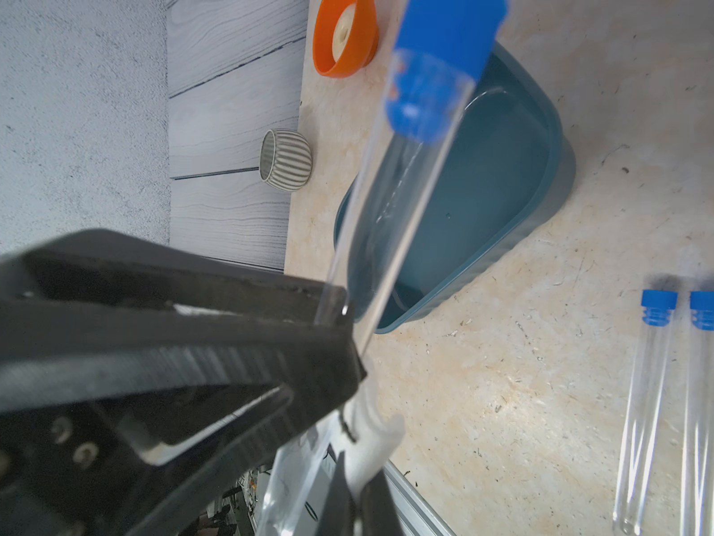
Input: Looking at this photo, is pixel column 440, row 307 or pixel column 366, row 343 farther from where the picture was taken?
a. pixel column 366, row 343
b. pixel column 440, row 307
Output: b.
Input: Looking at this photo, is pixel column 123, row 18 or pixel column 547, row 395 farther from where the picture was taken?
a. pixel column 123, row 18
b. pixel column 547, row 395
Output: a.
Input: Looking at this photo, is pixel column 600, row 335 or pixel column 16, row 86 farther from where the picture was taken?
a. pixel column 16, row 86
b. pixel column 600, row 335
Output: a.
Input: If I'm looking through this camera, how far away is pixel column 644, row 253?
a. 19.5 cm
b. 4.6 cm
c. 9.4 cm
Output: a.
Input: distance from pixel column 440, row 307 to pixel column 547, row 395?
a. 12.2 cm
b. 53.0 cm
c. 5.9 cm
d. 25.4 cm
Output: a.
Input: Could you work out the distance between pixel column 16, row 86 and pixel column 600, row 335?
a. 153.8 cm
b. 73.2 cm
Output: b.
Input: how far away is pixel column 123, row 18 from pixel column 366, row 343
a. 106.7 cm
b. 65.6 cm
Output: b.
